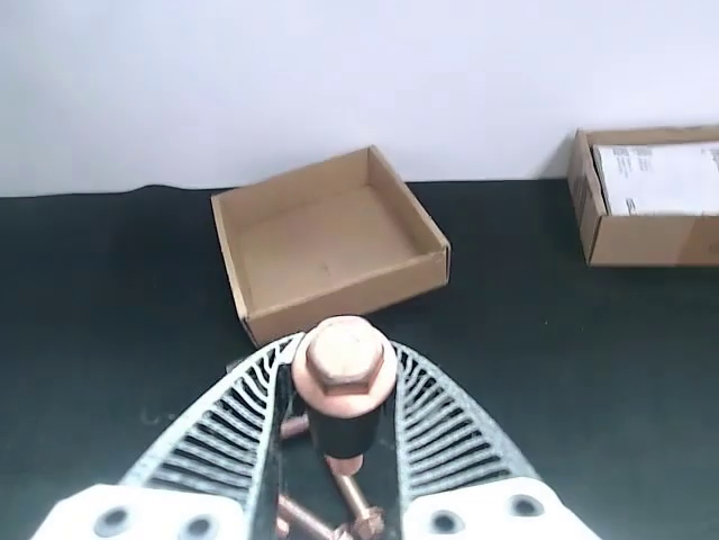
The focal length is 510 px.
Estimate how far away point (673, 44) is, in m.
0.37
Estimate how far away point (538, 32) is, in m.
0.38
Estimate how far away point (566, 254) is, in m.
0.40
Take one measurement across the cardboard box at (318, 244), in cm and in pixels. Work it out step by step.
Physical size: about 15.6 cm
Endpoints: (227, 273), (425, 212)
Apparent size = sqrt((425 - 227)^2 + (273 - 212)^2) = 207 px
